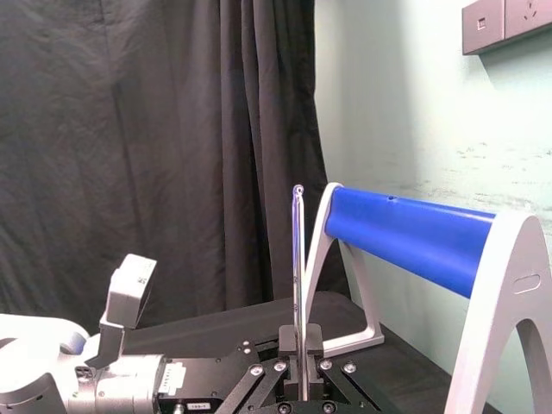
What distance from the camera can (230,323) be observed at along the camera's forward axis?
2.195 feet

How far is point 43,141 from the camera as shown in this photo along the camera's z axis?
1.134m

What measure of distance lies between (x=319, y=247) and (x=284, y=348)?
14.06 inches

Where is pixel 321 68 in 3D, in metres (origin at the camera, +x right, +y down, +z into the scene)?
(0.160, -0.549, 1.290)

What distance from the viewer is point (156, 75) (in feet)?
3.608

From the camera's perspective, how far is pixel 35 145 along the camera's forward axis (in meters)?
1.135

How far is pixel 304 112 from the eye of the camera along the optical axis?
0.982m

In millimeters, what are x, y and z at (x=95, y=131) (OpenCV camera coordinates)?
(-617, -272, 1130)

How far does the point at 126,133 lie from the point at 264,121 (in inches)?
21.18

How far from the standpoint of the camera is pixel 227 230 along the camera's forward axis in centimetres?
101.7

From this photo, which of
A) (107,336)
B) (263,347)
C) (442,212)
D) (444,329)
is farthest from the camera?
(444,329)

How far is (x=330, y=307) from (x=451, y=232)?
458mm

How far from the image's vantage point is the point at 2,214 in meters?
1.169

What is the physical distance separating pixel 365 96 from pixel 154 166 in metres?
0.723

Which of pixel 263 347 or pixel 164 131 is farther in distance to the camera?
pixel 164 131

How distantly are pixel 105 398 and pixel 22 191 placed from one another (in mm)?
1151

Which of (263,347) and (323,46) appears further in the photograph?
(323,46)

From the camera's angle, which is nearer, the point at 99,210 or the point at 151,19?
the point at 151,19

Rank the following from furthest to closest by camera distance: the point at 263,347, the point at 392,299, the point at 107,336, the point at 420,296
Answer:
the point at 392,299 > the point at 420,296 > the point at 263,347 > the point at 107,336

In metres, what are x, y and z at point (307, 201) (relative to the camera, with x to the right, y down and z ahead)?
(0.082, -0.033, 1.000)

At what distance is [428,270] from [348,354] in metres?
0.293

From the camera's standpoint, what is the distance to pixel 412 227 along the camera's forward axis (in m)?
0.334

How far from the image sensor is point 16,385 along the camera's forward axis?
11.37 inches
